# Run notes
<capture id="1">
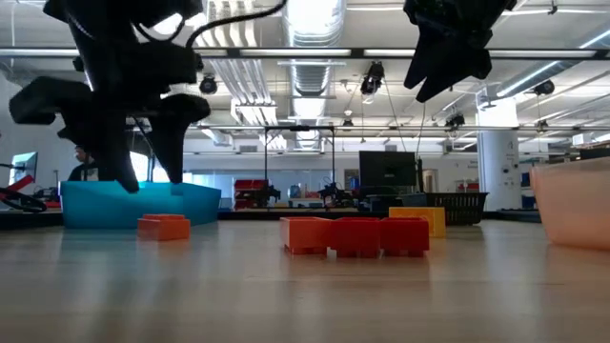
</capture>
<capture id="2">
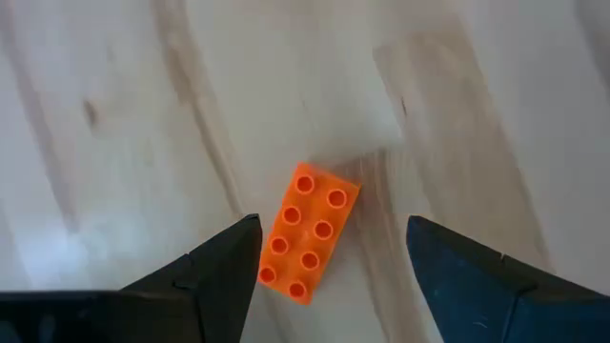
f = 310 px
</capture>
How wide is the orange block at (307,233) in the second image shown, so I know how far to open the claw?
31 millimetres
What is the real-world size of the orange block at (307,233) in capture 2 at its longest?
62 millimetres
